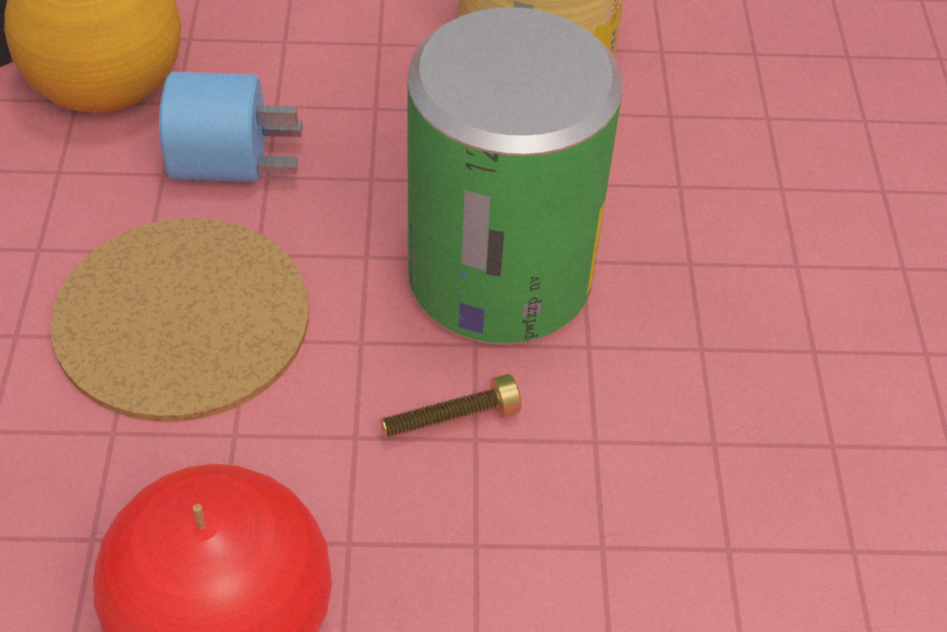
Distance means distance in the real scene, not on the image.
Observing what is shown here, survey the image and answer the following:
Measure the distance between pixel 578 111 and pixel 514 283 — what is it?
0.242 feet

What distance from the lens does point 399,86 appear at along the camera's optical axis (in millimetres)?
627

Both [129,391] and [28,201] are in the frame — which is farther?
[28,201]

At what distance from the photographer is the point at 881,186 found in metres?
0.60

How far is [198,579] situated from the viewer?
1.301 ft

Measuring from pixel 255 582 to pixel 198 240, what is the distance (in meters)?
0.20

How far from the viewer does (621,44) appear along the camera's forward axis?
651 millimetres

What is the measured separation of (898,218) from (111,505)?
1.118 feet

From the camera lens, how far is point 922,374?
53.4 centimetres

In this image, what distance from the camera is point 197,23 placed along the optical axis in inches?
25.59

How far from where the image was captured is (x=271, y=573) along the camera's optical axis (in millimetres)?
403

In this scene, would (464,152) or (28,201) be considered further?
(28,201)

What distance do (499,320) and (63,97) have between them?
213 millimetres

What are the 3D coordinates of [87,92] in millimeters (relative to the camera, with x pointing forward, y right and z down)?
(574, -160, -93)

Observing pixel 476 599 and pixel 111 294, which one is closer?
pixel 476 599

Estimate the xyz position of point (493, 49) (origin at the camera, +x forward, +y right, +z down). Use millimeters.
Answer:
(478, 7, -92)

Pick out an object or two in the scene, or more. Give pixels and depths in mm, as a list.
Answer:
- bolt [460,407]: 504 mm
- plug [222,128]: 554 mm

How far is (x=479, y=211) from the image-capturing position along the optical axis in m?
0.47
